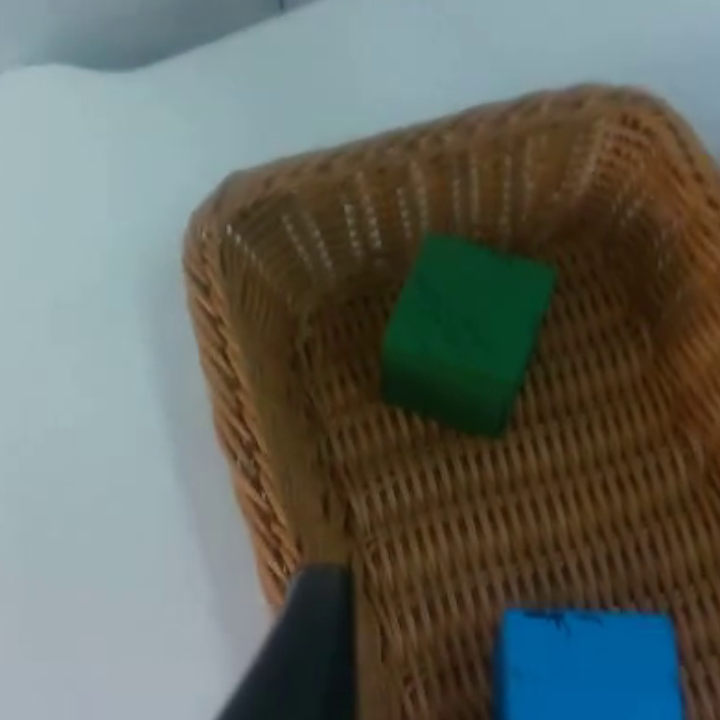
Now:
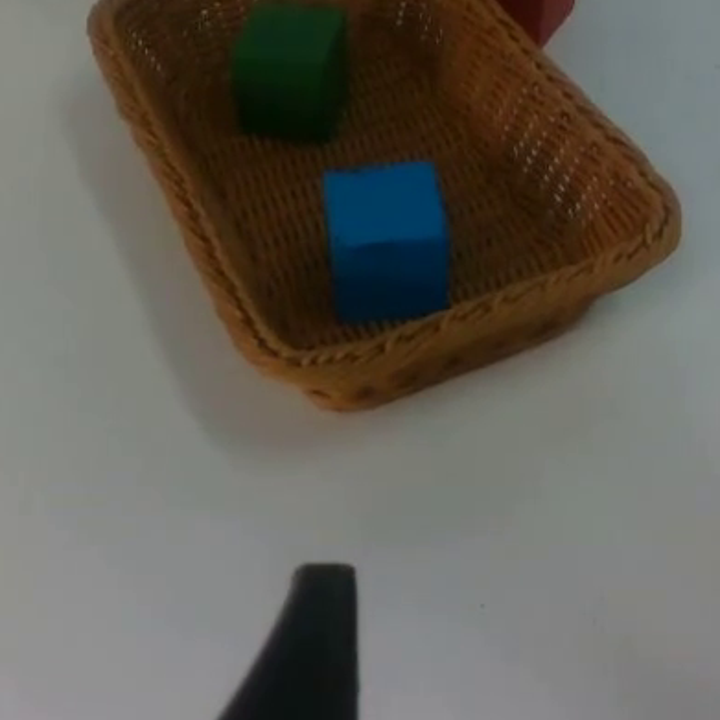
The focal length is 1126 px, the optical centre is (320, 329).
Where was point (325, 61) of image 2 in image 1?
[517, 370]
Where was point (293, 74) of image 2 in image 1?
[469, 380]
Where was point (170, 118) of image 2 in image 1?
[286, 371]
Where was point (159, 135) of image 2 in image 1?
[269, 497]
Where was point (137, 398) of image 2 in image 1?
out of view
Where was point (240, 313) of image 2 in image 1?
out of view
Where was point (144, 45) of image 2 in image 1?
[260, 259]
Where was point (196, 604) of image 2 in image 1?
out of view
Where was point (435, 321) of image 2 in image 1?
out of view
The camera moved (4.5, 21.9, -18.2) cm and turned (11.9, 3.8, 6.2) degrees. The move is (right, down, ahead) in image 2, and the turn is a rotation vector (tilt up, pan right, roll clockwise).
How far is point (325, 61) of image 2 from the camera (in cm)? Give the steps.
Match in image 1: (517, 370)
Lens distortion: small
Without the rotation = (517, 370) rotated by (-11.9, -3.8, -6.2) degrees = (461, 589)
Parallax in y = 589 - 61 = 528 px
Pixels from centre = 589 - 329 = 260 px
Depth = (focal length × move down - pixels from centre × move ahead) / parallax = (1126 × 21.9 - 260 × (-18.2)) / 528 = (24659.4 - (-4732)) / 528 = 29391.4 / 528 = 55.7 cm
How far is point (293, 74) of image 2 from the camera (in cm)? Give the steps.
Match in image 1: (469, 380)
Lens distortion: small
Without the rotation = (469, 380) rotated by (-11.9, -3.8, -6.2) degrees = (414, 606)
Parallax in y = 606 - 74 = 532 px
Pixels from centre = 606 - 329 = 277 px
Depth = (focal length × move down - pixels from centre × move ahead) / parallax = (1126 × 21.9 - 277 × (-18.2)) / 532 = (24659.4 - (-5041.4)) / 532 = 29700.8 / 532 = 55.8 cm
